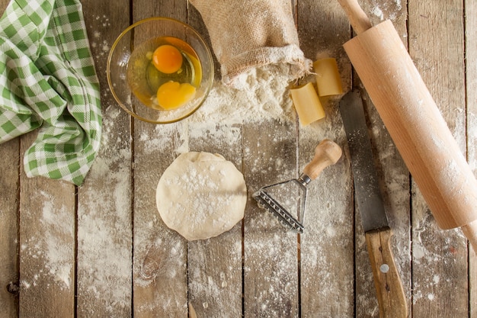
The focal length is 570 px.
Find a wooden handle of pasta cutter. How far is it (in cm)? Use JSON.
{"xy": [322, 158], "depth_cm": 74.0}
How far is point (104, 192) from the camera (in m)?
0.795
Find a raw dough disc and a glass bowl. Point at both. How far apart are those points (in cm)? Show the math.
Raw dough disc: at (201, 195), depth ≈ 76.8 cm
Glass bowl: at (148, 77), depth ≈ 76.2 cm
Gap across the image ≈ 17.3 cm
Depth gap = 76.8 - 76.2 = 0.6 cm
Straight-line distance = sqrt(gap across the image^2 + depth gap^2) = sqrt(17.3^2 + 0.6^2) = 17.3 cm
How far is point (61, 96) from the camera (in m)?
0.776
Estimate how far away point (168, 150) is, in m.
0.794
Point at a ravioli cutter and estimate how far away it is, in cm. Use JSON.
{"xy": [296, 188], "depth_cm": 79.1}
